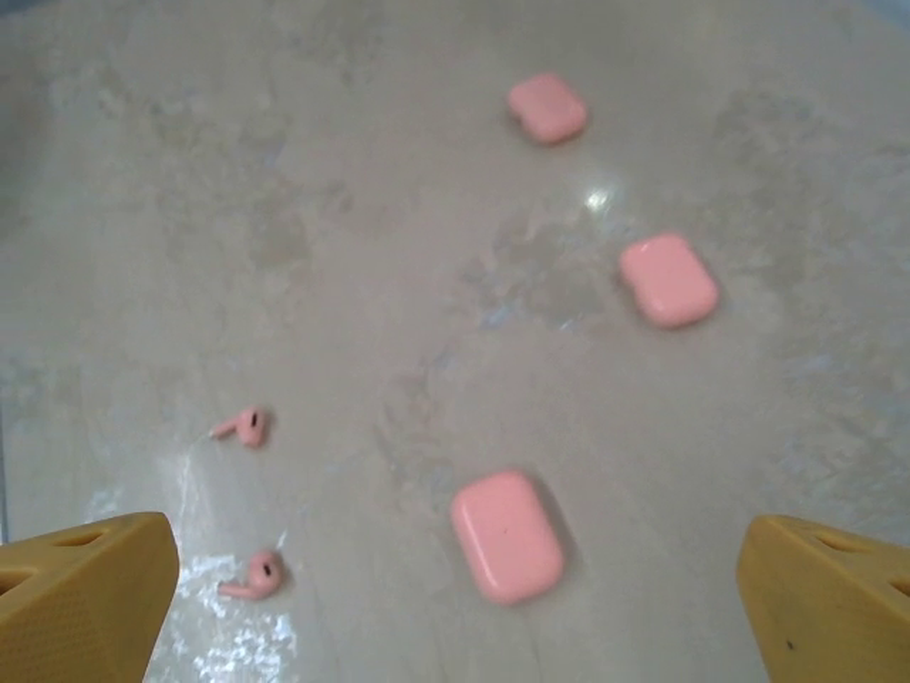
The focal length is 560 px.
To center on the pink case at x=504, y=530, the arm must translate right.
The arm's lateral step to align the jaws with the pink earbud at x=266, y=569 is 9.7 cm to the left.
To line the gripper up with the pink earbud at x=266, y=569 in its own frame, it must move 16.2 cm down.
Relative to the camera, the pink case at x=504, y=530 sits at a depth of 27.5 cm.
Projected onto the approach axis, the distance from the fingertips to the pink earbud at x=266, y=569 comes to 13.2 cm.
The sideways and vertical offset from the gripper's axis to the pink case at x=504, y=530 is 2.3 cm to the right and 13.6 cm down.
